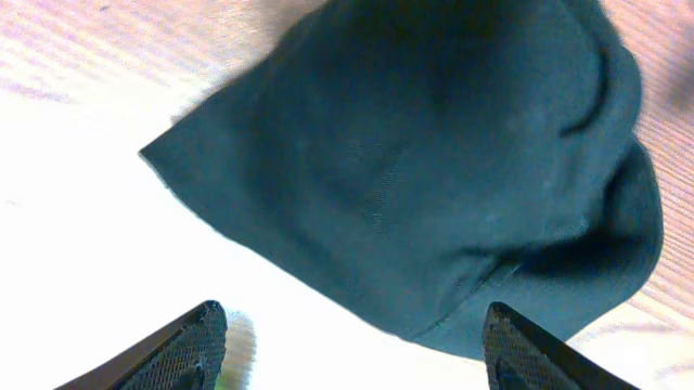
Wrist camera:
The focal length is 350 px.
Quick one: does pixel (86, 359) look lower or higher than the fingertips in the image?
Pixel (86, 359) is lower in the image.
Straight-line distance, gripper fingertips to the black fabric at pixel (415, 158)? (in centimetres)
It's 11 centimetres.
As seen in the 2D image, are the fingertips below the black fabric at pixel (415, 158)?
Yes.
